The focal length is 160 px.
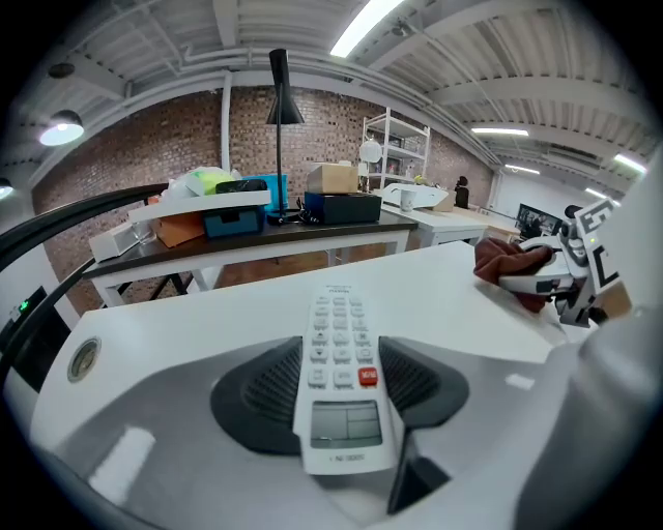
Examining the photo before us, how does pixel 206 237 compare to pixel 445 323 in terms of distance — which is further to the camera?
pixel 206 237

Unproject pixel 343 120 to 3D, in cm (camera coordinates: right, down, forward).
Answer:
(12.0, -224.9, 200.1)

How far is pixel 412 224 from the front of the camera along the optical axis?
1.739 feet

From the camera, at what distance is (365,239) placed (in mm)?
489

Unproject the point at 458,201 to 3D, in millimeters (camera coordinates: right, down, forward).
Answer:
(2213, -1094, 2317)

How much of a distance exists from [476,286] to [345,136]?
2844 millimetres

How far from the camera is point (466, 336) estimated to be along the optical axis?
0.382 feet

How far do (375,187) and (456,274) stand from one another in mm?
2792

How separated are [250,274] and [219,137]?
1999 millimetres

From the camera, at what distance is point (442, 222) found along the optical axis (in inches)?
22.32

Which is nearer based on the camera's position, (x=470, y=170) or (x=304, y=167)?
(x=304, y=167)

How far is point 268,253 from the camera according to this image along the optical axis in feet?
1.29

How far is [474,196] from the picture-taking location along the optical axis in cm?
408.9

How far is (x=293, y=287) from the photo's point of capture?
178 millimetres

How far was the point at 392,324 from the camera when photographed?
13.5cm

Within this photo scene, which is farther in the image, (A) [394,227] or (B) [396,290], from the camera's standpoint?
(A) [394,227]

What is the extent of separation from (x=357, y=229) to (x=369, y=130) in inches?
108.43

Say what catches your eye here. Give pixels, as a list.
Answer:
- remote (340, 358)
